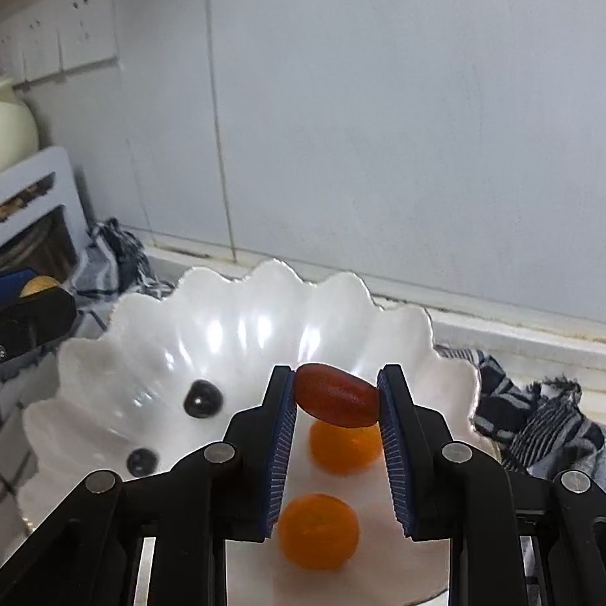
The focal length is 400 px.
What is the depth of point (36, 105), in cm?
34.5
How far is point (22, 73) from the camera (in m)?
0.32
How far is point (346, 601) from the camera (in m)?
0.15
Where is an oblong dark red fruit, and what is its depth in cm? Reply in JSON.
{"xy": [335, 394], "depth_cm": 11.1}
